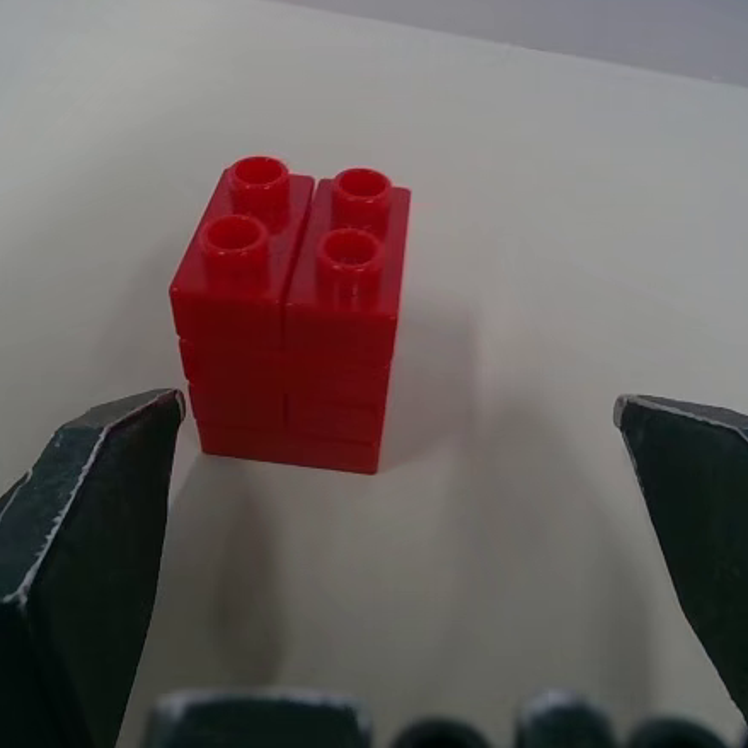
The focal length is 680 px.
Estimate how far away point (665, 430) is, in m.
0.088
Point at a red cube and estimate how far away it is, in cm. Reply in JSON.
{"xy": [290, 321], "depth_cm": 9.3}
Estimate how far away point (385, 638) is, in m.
0.096
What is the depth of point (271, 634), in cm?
9.6
